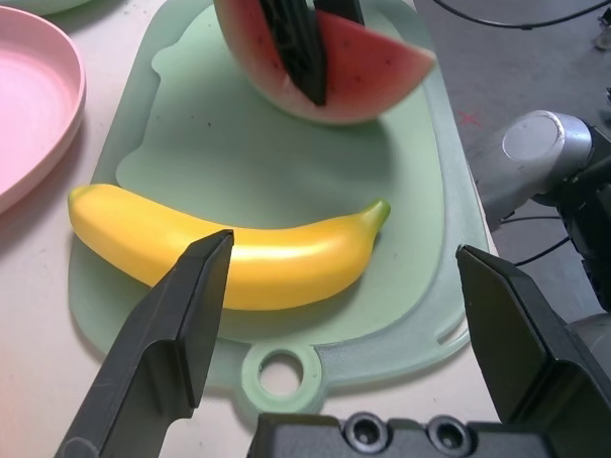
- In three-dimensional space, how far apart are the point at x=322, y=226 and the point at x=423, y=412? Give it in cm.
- It comes to 9.1 cm.
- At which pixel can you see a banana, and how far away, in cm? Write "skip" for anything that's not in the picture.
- x=283, y=263, 16.7 cm
